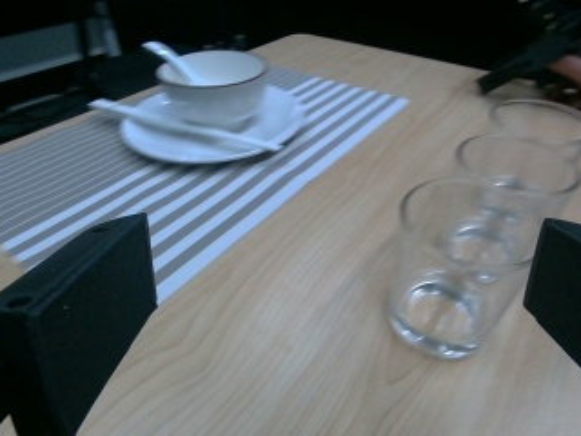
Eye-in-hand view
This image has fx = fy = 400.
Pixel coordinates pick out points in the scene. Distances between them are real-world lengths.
**Say how far pixel x=278, y=48 is from pixel x=295, y=113.**
0.30 metres

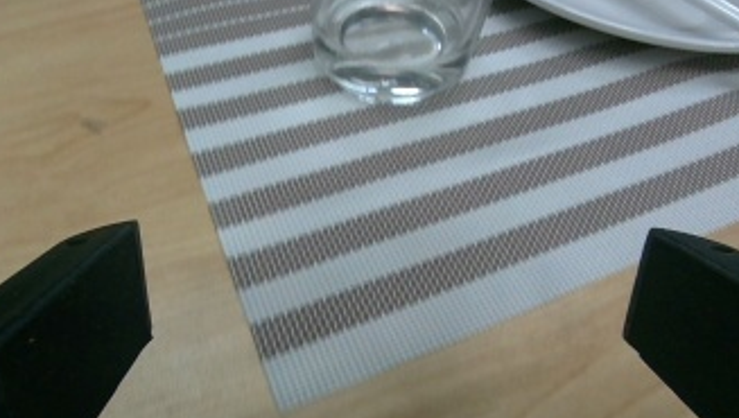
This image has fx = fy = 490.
**Say how far pixel x=661, y=184 is from pixel x=525, y=105.**
0.06 metres

